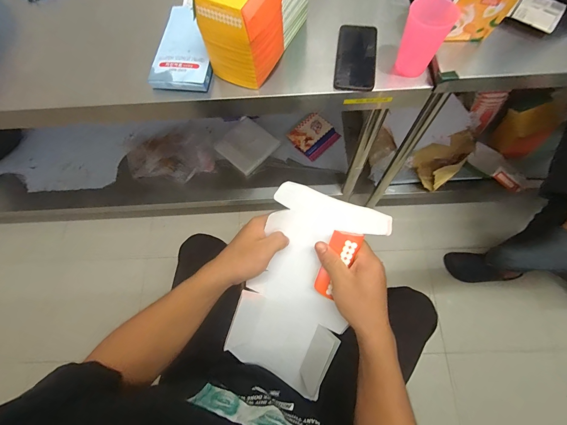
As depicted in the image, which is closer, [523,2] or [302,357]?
[302,357]

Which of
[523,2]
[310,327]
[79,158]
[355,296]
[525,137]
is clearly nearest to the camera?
[355,296]

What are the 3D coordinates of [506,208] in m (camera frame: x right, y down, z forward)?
(0.853, -0.016, 1.125)

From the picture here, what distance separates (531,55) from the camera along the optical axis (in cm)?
61.8

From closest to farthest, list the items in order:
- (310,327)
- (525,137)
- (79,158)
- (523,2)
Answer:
1. (310,327)
2. (523,2)
3. (525,137)
4. (79,158)

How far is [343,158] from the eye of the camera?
126.6 cm

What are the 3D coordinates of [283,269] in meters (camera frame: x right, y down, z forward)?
(0.000, 0.086, 0.447)

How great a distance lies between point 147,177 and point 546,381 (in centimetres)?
175.0

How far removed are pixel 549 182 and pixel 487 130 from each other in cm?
42.0

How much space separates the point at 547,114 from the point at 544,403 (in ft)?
3.48

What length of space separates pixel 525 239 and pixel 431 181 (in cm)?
38.1

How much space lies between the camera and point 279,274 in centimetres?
45.0

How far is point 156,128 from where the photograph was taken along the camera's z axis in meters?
1.25

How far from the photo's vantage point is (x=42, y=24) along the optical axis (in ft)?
2.44

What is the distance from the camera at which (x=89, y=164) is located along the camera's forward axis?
4.121ft

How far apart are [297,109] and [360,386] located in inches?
41.79

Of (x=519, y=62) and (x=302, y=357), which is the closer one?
(x=302, y=357)

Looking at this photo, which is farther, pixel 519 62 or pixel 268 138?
pixel 268 138

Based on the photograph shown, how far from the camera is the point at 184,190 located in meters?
1.23

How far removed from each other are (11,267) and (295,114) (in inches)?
57.72

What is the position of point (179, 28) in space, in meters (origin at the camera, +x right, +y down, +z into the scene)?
(-0.235, -0.416, 0.665)

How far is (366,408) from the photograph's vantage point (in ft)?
1.18

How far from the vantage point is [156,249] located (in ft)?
4.52
